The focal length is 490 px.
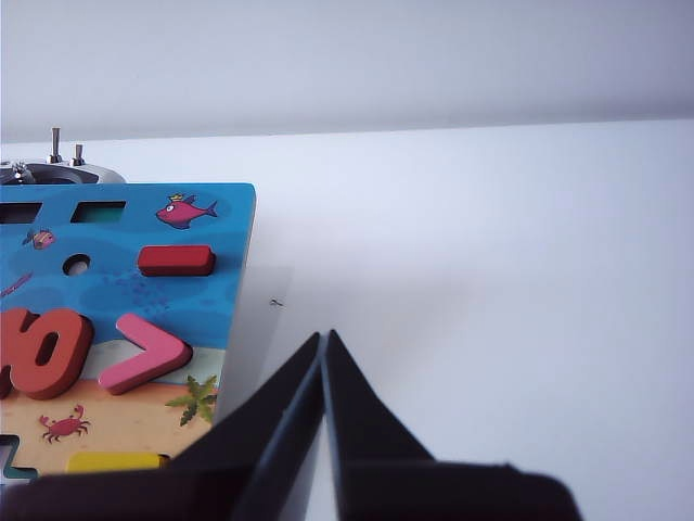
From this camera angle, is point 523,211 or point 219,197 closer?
point 219,197

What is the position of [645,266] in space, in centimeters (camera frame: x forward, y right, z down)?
(31.1, 18.4, 0.5)

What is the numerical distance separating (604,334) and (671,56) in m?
0.394

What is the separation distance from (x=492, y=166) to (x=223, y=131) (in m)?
0.303

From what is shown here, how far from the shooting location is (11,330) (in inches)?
8.27

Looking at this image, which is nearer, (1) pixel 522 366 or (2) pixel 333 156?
(1) pixel 522 366

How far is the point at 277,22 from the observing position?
487 mm

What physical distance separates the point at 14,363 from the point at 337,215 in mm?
234

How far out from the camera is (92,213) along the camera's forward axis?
257 millimetres

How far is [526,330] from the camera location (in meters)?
0.271

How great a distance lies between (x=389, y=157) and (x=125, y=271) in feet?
0.963

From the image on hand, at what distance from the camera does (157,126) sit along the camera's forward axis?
558 millimetres

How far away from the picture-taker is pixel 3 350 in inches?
8.03

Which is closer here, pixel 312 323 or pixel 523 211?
pixel 312 323

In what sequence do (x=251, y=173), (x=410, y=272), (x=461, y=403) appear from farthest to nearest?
(x=251, y=173), (x=410, y=272), (x=461, y=403)

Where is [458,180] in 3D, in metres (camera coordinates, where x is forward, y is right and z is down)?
(0.422, 0.090, -0.067)

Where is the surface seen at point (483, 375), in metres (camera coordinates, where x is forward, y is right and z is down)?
(0.247, 0.065, 0.058)

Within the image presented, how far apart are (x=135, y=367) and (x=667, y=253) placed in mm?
320

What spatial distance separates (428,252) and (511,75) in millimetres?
285

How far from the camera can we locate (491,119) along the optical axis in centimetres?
54.8

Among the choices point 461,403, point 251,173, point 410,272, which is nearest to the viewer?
point 461,403

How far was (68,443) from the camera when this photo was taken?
0.187 meters

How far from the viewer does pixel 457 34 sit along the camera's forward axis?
1.621 ft
